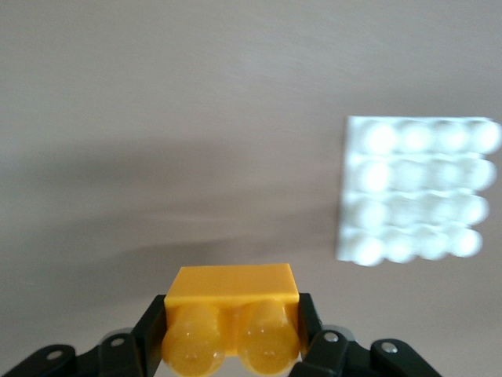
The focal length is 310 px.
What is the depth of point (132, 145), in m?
0.225
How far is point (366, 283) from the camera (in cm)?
29.3
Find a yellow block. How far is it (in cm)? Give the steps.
Position in the image: (227, 310)
Opposite edges: (168, 322), (296, 318)
Apparent span = sqrt((296 - 168)^2 + (322 - 318)^2) = 128 px
Real span ≈ 6.0 cm
Depth = focal length * real span / apparent span = 310 * 6.0 / 128 = 14.5 cm
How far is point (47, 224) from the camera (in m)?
0.230
